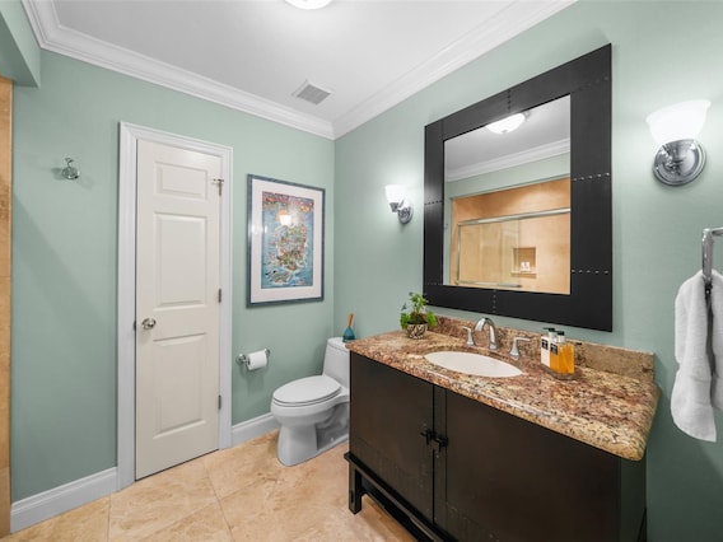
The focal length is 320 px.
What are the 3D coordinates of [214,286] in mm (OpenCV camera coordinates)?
(-1025, 110, 2196)

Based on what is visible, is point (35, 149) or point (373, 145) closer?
point (35, 149)

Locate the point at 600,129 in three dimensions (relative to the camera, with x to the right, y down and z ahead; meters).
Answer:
(0.99, -0.59, 1.34)

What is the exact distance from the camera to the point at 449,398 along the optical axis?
1.24 meters

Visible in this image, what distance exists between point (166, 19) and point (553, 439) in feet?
8.08

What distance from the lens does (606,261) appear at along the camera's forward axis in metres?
1.33

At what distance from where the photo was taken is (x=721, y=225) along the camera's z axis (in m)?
1.10

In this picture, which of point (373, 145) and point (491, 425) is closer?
point (491, 425)

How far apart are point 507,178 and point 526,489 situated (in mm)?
1347

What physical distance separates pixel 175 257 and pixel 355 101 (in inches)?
67.2

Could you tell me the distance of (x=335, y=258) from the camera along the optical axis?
9.29ft

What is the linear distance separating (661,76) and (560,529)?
1.61 m

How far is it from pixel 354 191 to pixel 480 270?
4.23 feet

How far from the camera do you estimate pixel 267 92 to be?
2260 mm

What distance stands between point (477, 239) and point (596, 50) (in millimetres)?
932

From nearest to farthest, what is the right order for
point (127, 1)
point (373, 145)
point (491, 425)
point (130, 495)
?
point (491, 425)
point (127, 1)
point (130, 495)
point (373, 145)

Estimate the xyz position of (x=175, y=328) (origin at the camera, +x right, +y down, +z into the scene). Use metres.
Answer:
(-1.21, 0.37, 2.04)

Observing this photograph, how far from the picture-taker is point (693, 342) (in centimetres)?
75

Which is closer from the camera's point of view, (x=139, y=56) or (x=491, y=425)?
(x=491, y=425)

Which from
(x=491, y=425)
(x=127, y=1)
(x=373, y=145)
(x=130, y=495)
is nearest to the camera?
(x=491, y=425)

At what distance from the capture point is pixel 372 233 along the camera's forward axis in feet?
8.02

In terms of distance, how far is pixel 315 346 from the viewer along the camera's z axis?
9.03 ft

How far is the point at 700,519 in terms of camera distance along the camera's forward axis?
1.13m
